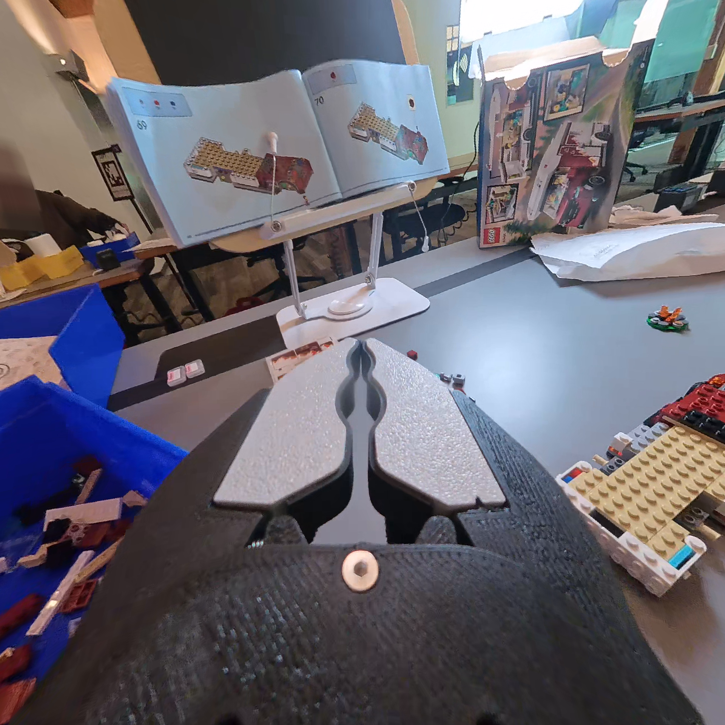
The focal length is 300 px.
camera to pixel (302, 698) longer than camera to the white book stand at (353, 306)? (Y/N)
N

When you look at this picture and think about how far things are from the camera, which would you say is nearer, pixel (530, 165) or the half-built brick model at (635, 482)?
half-built brick model at (635, 482)

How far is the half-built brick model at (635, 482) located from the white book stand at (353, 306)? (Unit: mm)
384

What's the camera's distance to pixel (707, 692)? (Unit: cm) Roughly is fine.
13

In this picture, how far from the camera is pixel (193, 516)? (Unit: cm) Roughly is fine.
6

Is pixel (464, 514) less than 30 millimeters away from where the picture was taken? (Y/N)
N

